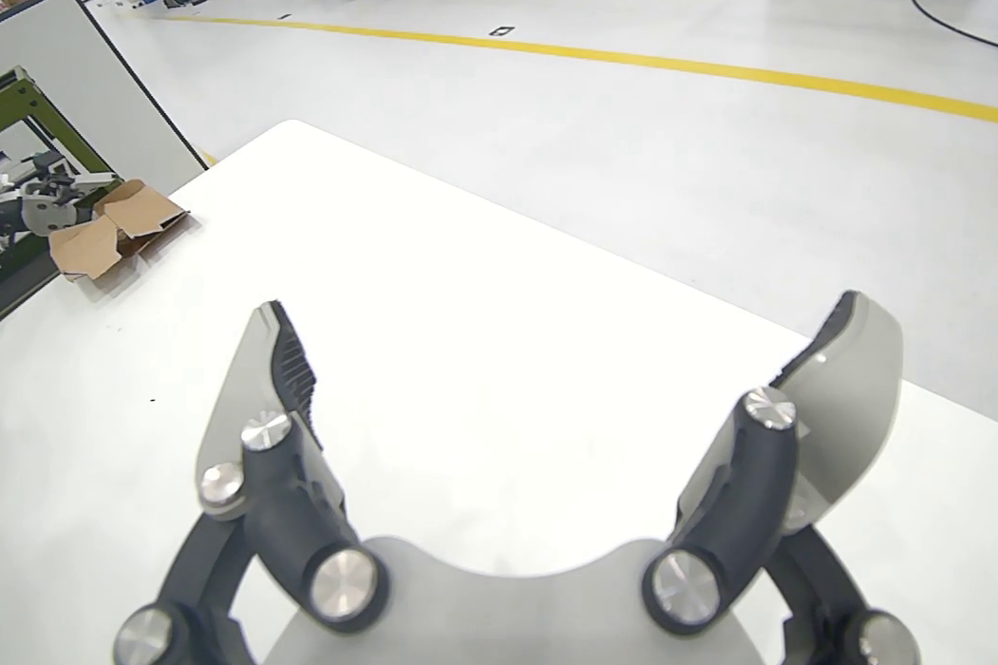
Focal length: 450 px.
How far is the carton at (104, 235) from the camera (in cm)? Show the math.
Real span ≈ 13.3 cm
Edge pixels: (59, 268), (162, 195)
Span in pixels = √((162 − 59)² + (268 − 195)²) = 126 px
Distance = focal length × real span ÷ span in pixels = 450 × 13.3 ÷ 126 = 47.5 cm
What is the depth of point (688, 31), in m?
2.015
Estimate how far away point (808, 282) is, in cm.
105.6
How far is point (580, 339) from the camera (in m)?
0.339
